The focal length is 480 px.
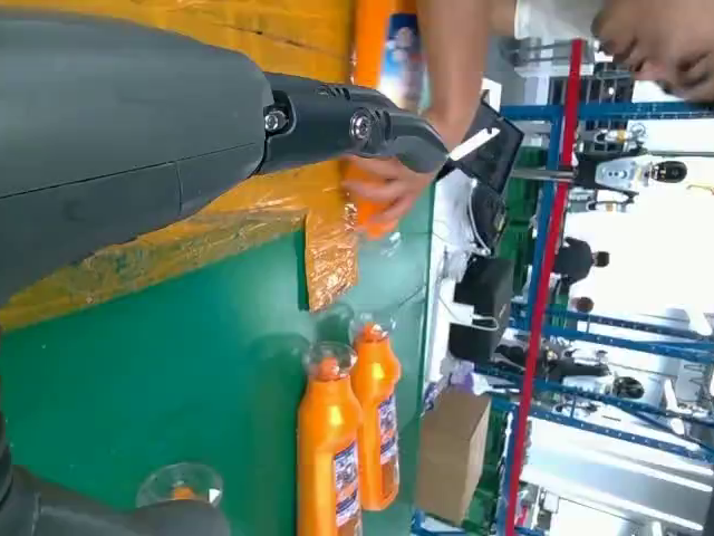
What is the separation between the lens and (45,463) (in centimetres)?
28.7

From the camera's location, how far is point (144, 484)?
1.196 ft

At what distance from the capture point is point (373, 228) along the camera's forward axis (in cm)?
64.8

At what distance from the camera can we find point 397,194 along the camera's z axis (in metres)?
0.600

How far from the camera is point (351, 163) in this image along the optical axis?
57.7 cm

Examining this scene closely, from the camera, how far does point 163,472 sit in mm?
379

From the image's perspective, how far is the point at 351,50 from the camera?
1.867ft
